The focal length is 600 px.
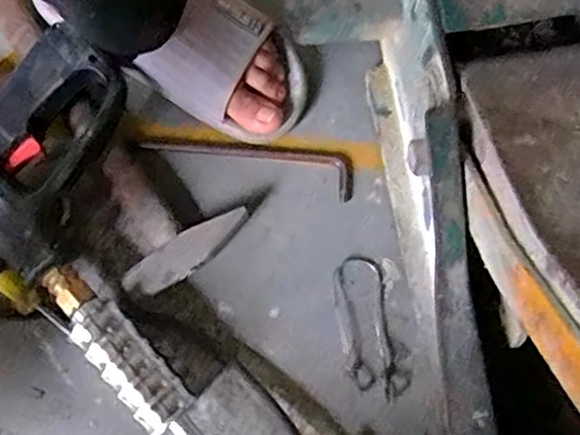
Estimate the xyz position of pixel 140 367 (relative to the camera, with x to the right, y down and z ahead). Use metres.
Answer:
(-0.119, 0.119, 0.478)

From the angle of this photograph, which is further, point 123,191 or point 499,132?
point 123,191

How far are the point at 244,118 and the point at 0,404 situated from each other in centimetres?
29.9

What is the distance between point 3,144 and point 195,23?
176mm

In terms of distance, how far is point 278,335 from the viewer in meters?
0.494

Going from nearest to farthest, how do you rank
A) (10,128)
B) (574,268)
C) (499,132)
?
1. (574,268)
2. (499,132)
3. (10,128)

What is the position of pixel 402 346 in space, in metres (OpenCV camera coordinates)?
(0.090, 0.104, 0.483)

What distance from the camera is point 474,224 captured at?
0.395m

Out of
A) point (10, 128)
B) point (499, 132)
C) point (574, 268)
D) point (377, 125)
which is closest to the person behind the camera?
point (574, 268)

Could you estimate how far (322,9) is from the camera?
44.4cm

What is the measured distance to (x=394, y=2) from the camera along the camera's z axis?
1.434ft

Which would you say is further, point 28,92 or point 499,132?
point 28,92

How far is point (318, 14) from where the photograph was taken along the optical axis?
44.6cm

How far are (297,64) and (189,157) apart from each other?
0.121 metres

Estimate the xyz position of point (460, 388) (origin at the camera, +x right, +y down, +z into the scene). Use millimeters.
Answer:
(114, 115, 404)

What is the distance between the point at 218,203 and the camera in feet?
1.692

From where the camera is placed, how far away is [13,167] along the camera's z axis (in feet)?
1.541

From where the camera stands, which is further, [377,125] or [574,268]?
[377,125]

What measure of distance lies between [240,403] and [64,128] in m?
0.271

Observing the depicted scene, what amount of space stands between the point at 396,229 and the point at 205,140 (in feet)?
0.588

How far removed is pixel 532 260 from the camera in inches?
13.41

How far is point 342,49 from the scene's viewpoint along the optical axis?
1.726 ft

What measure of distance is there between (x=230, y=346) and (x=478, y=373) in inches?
7.70
